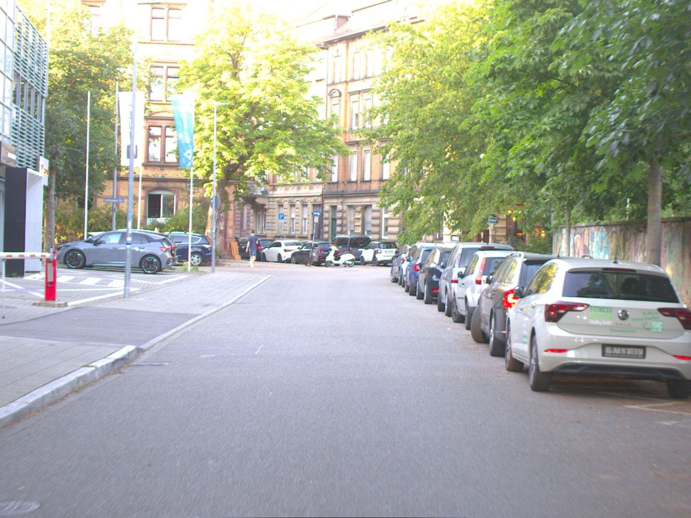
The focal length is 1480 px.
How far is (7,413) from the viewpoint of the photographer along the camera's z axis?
11.9 metres

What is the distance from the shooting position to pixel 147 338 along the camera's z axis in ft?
71.3

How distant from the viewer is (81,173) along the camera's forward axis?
62692 millimetres

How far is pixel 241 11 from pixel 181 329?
53459 millimetres

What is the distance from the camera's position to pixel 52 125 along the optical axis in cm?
5537

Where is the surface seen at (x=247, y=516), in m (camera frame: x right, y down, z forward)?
(-0.52, 1.37, 7.92)

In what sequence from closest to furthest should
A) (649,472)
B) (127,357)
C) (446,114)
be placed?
(649,472), (127,357), (446,114)

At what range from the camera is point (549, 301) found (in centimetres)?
1618

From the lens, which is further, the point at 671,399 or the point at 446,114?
the point at 446,114

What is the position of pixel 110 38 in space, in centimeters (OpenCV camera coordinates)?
(-1190, -1109, 7484)

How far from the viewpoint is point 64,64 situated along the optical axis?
204 feet

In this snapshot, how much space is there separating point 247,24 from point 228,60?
297 centimetres

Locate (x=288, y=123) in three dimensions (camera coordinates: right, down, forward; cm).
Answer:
(-289, -679, 7476)

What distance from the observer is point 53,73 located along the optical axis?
55.3 metres

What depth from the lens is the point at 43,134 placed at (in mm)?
53149

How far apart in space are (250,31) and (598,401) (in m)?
64.2

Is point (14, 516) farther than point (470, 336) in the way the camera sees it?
No

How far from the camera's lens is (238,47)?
2908 inches

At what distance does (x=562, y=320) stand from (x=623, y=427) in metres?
3.00

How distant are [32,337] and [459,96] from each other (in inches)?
1194

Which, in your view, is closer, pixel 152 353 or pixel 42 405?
pixel 42 405

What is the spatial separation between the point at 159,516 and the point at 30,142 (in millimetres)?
42492

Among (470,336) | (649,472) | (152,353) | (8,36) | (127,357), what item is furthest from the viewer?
(8,36)
